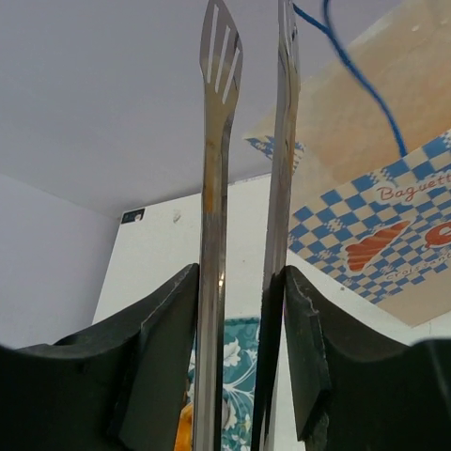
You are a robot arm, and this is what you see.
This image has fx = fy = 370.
Am I, at my fingertips, closer than 10 centimetres to the croissant near (361, 253)? Yes or no?
Answer: No.
